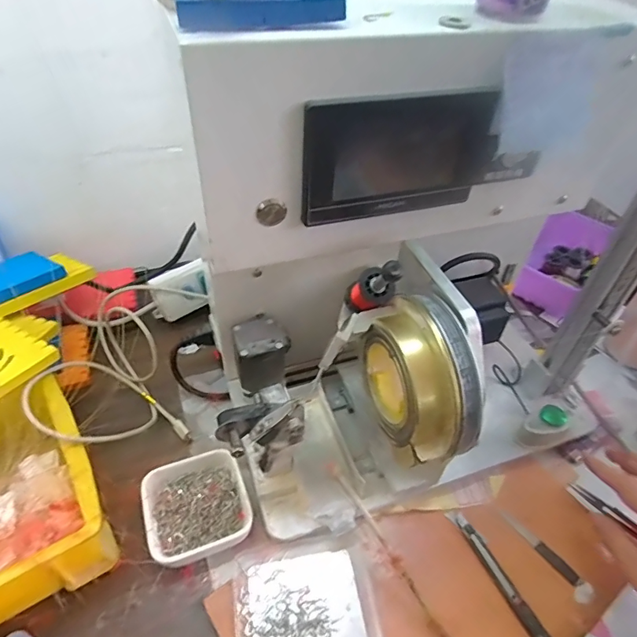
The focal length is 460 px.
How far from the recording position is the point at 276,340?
41.3cm

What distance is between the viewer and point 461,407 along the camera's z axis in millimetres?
286

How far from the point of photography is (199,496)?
1.281ft

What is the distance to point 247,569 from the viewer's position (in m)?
0.373

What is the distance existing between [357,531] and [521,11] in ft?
1.329

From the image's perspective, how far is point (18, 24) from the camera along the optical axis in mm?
438

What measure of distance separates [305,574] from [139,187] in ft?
1.479

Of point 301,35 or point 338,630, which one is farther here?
point 338,630

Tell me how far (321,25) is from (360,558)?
38.7cm

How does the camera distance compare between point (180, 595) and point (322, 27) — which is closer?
point (322, 27)

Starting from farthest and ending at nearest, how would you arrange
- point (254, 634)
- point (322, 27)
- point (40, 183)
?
point (40, 183) → point (254, 634) → point (322, 27)

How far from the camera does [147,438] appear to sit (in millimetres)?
458

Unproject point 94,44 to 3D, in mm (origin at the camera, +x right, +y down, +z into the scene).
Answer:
(-217, -265, 457)

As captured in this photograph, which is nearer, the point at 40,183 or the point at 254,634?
the point at 254,634

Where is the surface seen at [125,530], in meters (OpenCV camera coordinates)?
(-0.165, 0.182, 0.397)

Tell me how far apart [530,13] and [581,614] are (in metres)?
0.442

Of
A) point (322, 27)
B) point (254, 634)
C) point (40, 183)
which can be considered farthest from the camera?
point (40, 183)

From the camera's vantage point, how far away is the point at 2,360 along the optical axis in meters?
0.398

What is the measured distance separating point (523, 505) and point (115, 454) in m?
0.385

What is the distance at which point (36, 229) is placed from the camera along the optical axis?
0.551 m

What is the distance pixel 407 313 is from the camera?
320 mm

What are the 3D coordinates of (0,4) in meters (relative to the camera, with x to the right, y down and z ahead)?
(-0.287, -0.283, 0.428)

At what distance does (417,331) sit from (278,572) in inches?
9.00
